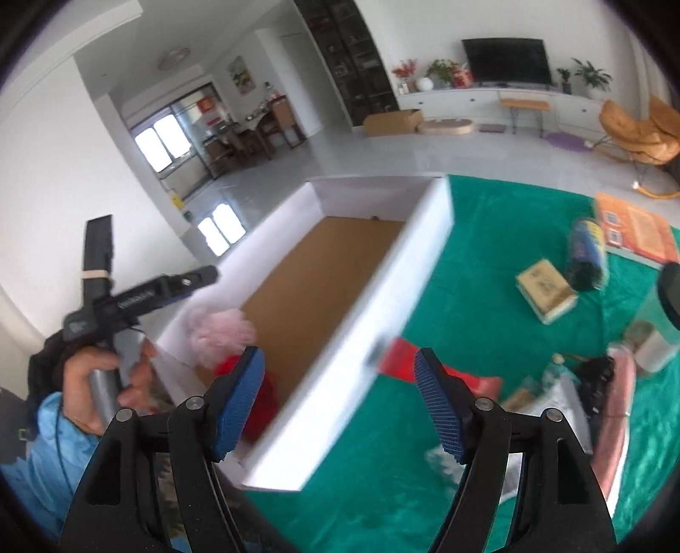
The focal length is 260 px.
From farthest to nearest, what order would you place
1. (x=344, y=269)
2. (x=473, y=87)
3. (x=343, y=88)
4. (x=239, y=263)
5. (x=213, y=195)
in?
(x=213, y=195) → (x=343, y=88) → (x=473, y=87) → (x=239, y=263) → (x=344, y=269)

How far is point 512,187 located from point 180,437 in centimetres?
56.8

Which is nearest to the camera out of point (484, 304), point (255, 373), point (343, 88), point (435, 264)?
point (255, 373)

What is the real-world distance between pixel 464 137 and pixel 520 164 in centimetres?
72.5

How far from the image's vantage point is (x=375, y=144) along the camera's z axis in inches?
95.71

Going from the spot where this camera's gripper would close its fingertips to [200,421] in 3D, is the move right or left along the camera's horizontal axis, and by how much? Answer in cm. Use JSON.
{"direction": "left", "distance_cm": 4.4}

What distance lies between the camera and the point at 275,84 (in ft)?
10.469

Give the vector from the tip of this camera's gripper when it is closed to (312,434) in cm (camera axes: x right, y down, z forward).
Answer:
(-2.3, 9.6, 7.3)

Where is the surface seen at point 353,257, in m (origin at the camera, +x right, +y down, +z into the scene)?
(0.027, -0.040, 0.432)

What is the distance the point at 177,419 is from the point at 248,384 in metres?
0.035

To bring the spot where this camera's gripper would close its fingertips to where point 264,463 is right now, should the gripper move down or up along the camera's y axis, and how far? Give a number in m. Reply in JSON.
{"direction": "down", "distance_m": 0.101}

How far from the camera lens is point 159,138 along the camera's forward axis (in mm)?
3479

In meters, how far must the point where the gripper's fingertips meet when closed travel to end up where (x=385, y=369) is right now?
0.136

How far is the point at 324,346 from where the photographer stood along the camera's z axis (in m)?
0.331

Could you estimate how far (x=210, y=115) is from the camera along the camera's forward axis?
3944mm

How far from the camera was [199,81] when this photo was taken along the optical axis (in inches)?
137.20

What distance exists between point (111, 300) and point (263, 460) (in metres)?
0.171

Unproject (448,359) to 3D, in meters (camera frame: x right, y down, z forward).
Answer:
(0.120, 0.083, 0.259)

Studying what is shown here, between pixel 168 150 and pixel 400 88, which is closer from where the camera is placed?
pixel 400 88

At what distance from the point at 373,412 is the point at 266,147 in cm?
418.6

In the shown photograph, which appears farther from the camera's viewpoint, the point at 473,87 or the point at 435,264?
the point at 473,87

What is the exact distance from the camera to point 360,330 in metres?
0.236

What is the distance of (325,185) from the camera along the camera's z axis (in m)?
0.503

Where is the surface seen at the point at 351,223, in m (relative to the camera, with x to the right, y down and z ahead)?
(0.028, -0.115, 0.506)

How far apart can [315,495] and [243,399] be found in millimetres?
205

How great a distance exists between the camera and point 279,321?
1.284 feet
